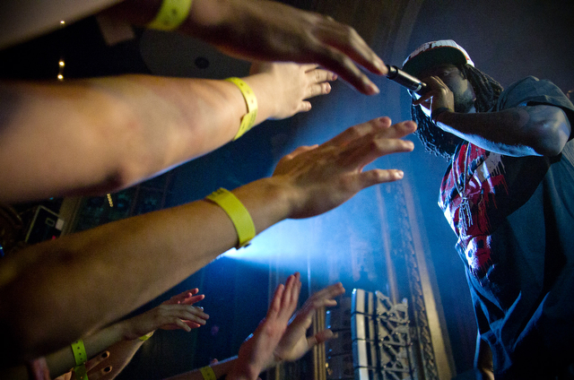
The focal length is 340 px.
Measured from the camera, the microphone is 681 mm away.
